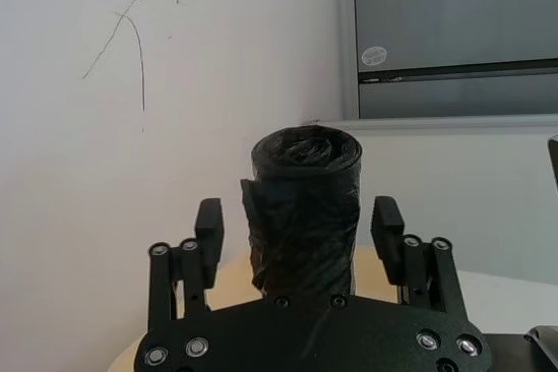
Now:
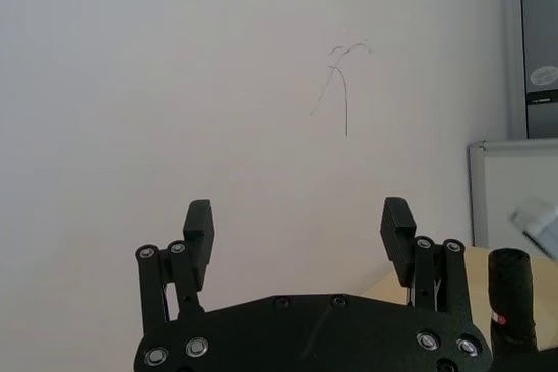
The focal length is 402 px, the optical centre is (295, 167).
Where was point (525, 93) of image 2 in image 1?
[357, 72]
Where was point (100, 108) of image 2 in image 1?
out of view
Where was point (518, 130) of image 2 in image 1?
[351, 109]
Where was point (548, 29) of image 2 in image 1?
[377, 9]
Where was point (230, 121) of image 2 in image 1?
out of view
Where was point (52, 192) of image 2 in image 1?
out of view
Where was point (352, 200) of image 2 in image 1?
[156, 193]
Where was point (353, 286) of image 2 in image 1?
hidden
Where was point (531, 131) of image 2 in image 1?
[362, 111]
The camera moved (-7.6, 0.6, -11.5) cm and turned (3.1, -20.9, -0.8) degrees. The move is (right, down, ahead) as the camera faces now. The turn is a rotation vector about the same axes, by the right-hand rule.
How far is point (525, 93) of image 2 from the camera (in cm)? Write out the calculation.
In image 1: (357, 72)
Lens distortion: small
Corrected for the turn = (357, 72) rotated by (-3.1, 20.9, 0.8) degrees = (524, 86)
Parallax in y = 86 − 93 = -7 px, too small to triangulate
Depth by eye ≈ 110.7 cm
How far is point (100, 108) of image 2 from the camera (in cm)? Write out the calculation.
In image 1: out of view, so can't triangulate
Depth by eye ≈ 36.9 cm
